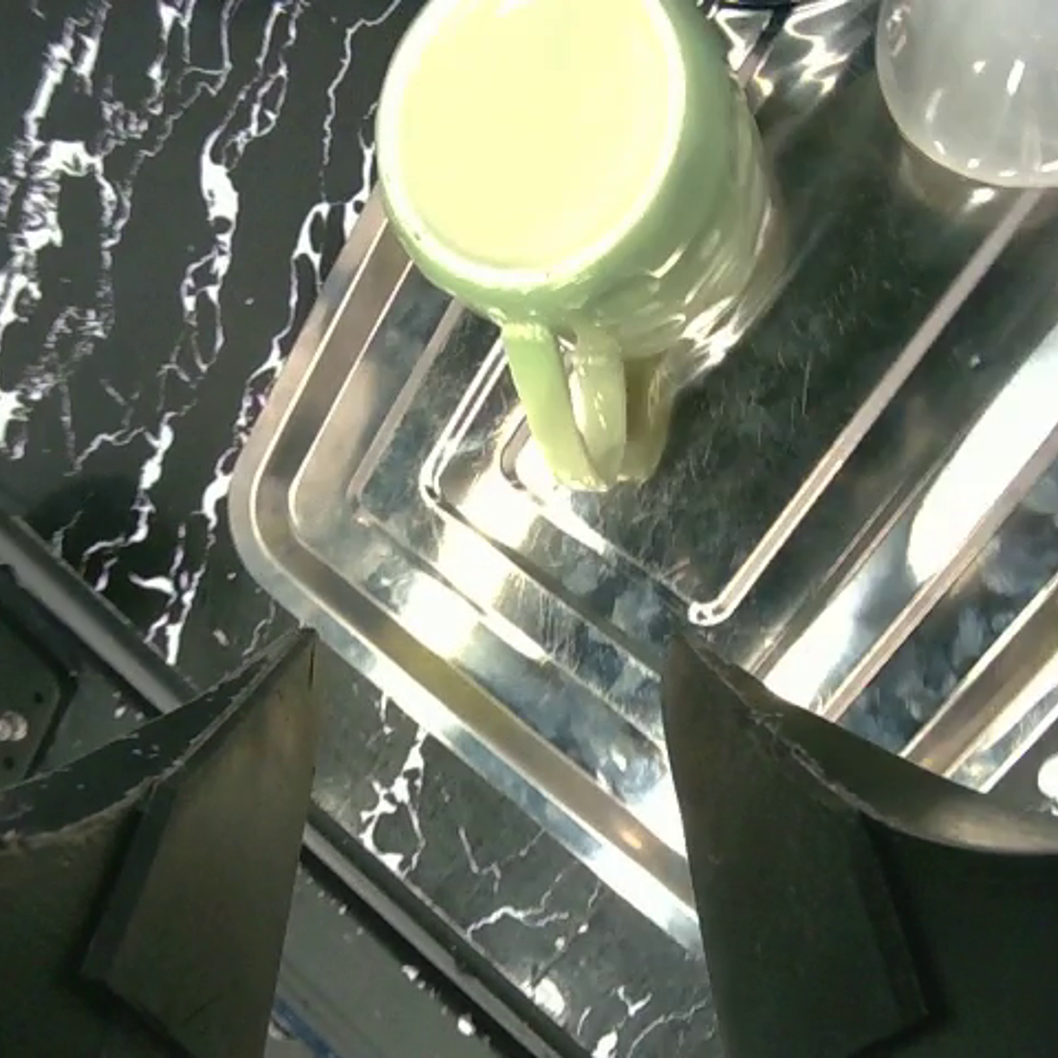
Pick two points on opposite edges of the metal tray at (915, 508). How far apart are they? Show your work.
Real size: about 22.9 cm
Opposite edges: (463, 756), (959, 180)
Apparent size = sqrt((959 - 463)^2 + (756 - 180)^2) = 760 px
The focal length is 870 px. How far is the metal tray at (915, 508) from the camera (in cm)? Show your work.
Depth = focal length * real size / apparent size = 870 * 22.9 / 760 = 26.2 cm
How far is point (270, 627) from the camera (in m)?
0.34
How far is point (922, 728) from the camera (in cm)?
24.9
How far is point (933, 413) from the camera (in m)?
0.24
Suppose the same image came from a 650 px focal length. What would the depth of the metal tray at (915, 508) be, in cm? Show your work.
Depth = focal length * real size / apparent size = 650 * 22.9 / 760 = 19.6 cm
